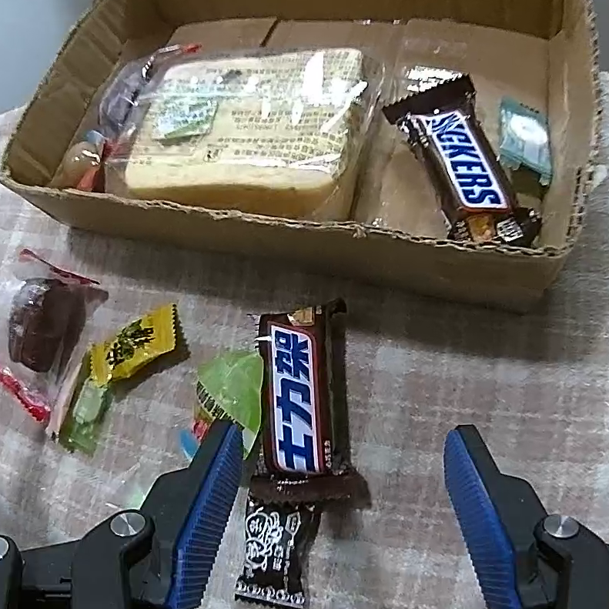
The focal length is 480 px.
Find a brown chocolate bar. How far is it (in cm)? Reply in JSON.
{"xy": [304, 466], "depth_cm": 16.2}
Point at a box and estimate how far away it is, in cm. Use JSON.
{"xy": [505, 11], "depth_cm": 20.1}
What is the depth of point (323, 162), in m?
0.173
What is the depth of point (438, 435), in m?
0.173
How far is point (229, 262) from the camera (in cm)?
21.2
